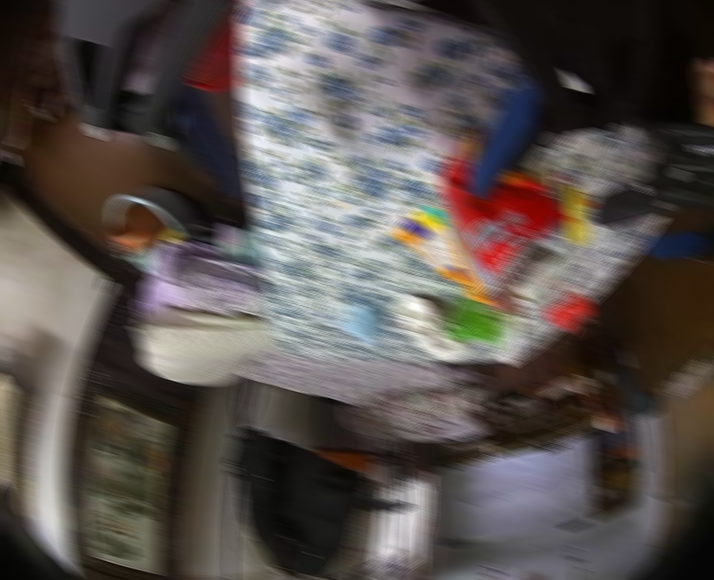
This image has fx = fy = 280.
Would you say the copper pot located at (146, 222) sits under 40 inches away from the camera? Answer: yes
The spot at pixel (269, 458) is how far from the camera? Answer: The camera depth at the spot at pixel (269, 458) is 37 inches.
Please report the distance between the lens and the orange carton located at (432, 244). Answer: The orange carton located at (432, 244) has a depth from the camera of 10 inches.
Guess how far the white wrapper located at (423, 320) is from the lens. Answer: From the viewpoint of this photo, the white wrapper located at (423, 320) is 12 inches away.
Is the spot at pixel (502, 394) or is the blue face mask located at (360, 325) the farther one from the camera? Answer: Of the spot at pixel (502, 394) and the blue face mask located at (360, 325), the one with the larger depth is the spot at pixel (502, 394).
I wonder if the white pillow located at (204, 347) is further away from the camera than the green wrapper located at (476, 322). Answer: yes
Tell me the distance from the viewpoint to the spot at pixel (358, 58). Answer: The spot at pixel (358, 58) appears at a camera distance of 5 inches.
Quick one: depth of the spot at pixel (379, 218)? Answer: From the lens, the spot at pixel (379, 218) is about 9 inches away.
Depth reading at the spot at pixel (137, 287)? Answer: Looking through the camera, the spot at pixel (137, 287) is about 37 inches away.
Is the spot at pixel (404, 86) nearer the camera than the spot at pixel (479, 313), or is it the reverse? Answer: Of the spot at pixel (404, 86) and the spot at pixel (479, 313), the camera is closer to the spot at pixel (404, 86).
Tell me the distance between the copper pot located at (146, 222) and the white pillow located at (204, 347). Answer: The Euclidean distance from the copper pot located at (146, 222) to the white pillow located at (204, 347) measures 19 inches.
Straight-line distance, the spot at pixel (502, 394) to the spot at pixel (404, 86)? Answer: The distance from the spot at pixel (502, 394) to the spot at pixel (404, 86) is 118 inches.
